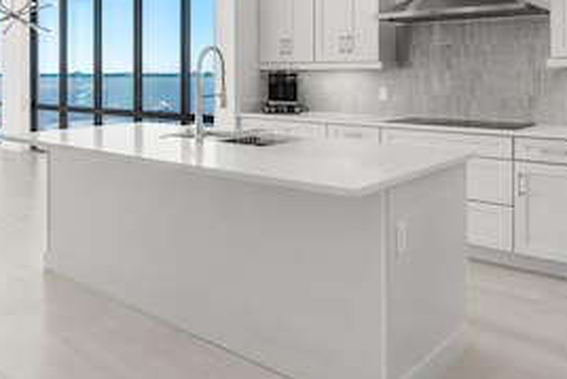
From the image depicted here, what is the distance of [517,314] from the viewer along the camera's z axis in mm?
3371

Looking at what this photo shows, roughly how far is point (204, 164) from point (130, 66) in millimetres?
5446

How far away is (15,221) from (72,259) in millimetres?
1548

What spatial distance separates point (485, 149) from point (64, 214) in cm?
266

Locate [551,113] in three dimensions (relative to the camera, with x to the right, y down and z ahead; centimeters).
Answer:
(180, -56, 427)

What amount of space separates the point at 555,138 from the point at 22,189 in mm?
4806

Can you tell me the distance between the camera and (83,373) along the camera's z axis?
8.21ft

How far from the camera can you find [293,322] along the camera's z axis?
2.57 metres

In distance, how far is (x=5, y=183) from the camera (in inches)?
243

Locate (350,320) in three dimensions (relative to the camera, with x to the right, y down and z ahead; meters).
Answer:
(0.23, 0.47, 2.40)

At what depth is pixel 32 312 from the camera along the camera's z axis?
9.97 feet

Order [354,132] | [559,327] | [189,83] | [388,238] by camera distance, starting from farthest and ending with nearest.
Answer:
1. [189,83]
2. [354,132]
3. [559,327]
4. [388,238]

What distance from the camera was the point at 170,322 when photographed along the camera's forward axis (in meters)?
2.99

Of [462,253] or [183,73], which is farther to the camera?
[183,73]

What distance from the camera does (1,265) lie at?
12.1ft

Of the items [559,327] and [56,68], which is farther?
[56,68]

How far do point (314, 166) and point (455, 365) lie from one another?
3.64ft

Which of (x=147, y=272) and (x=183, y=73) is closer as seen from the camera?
(x=147, y=272)

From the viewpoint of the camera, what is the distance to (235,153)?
2669 millimetres

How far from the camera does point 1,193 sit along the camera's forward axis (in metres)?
5.67

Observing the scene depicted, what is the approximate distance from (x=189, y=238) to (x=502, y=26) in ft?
9.39

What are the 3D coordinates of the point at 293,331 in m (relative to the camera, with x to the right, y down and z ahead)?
(0.02, 0.56, 2.58)

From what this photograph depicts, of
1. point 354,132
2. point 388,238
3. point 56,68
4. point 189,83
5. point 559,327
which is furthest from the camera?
point 56,68
